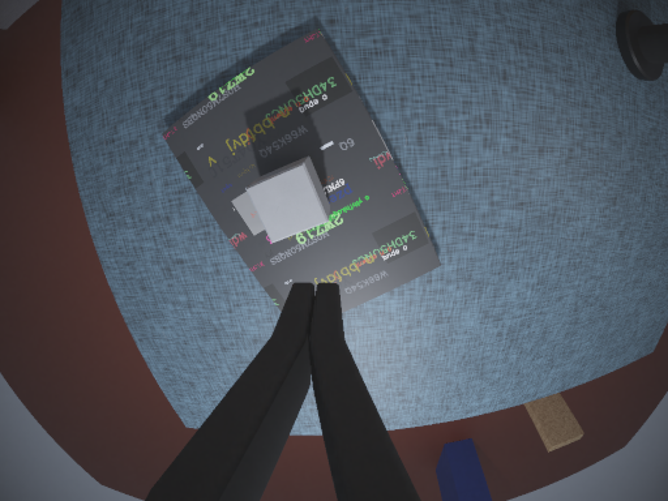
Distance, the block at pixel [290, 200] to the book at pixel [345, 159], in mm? 64 mm
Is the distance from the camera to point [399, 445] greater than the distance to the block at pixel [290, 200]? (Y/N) Y
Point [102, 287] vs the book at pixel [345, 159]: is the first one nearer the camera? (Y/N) N
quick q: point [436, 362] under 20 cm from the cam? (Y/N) N
